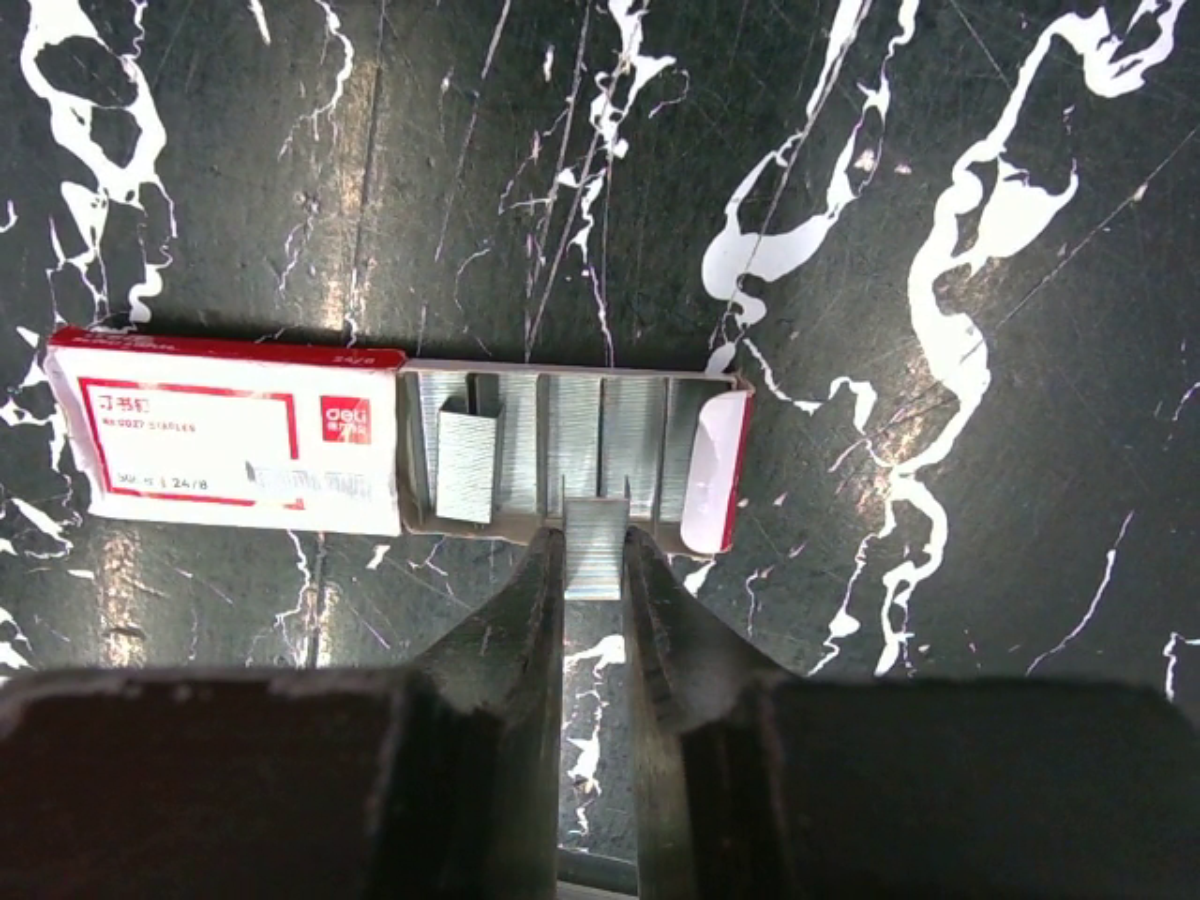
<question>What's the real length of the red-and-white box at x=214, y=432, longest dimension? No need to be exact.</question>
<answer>I make the red-and-white box at x=214, y=432 about 7 cm.</answer>
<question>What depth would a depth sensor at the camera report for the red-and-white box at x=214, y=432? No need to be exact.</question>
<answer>That's 15 cm.</answer>
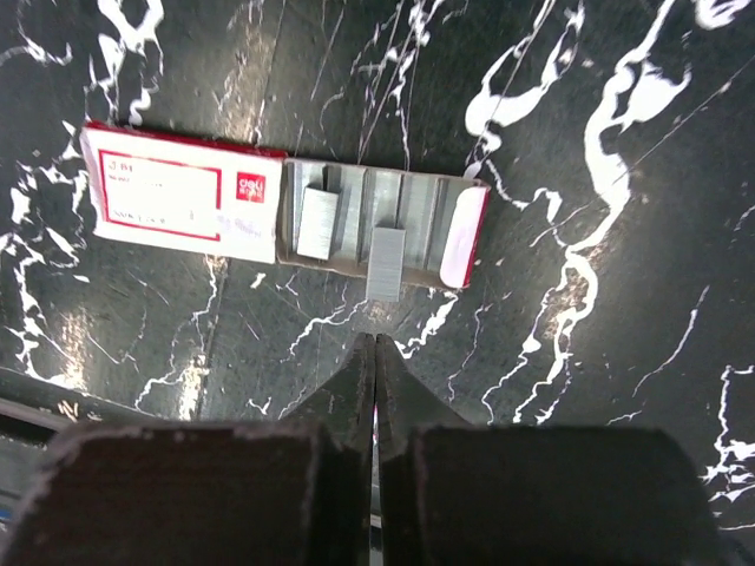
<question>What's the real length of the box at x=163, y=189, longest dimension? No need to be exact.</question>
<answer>I make the box at x=163, y=189 about 14 cm.</answer>
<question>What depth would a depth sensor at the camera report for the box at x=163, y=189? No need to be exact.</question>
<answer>That's 16 cm.</answer>
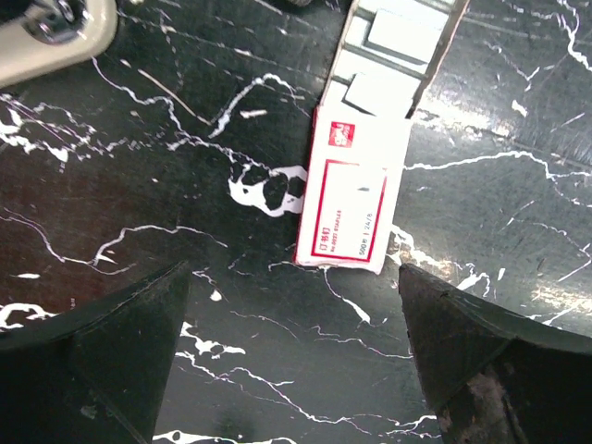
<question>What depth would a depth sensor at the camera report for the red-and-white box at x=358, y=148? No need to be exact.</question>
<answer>That's 15 cm.</answer>
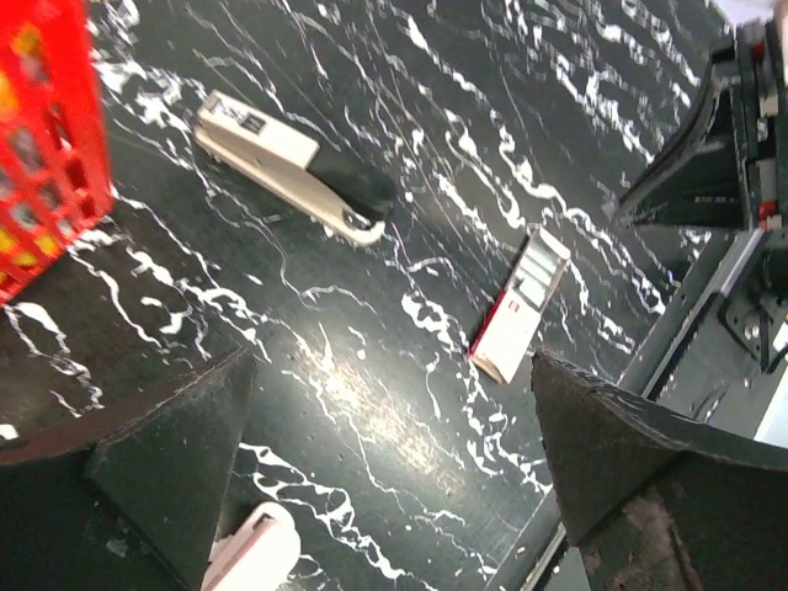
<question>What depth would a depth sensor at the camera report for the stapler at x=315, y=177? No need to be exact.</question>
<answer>That's 32 cm.</answer>
